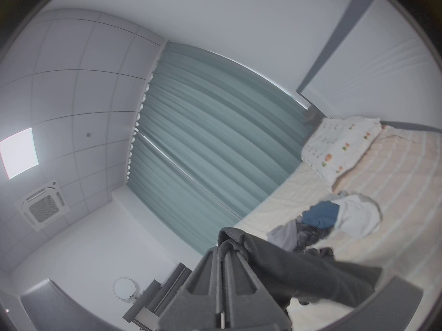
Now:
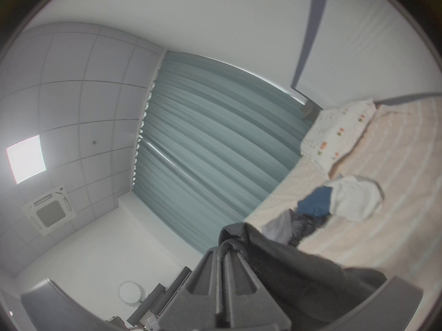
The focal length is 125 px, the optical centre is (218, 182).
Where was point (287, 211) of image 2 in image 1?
[293, 221]
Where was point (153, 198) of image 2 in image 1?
[147, 193]
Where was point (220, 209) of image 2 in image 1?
[217, 207]
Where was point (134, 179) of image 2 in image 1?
[128, 173]
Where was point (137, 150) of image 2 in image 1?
[132, 144]
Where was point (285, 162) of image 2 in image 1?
[285, 165]
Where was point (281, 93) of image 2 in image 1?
[284, 95]
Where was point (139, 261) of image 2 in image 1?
[133, 257]
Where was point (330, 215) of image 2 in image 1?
[333, 228]
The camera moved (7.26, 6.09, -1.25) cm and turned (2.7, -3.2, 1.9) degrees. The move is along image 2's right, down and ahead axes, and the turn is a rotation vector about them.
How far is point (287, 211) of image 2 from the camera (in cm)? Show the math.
In image 1: (293, 221)
Lens distortion: too large to triangulate
Depth by eye: about 46.1 cm
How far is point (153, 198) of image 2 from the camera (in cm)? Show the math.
In image 1: (147, 193)
Lens distortion: too large to triangulate
Depth by eye: about 271.5 cm
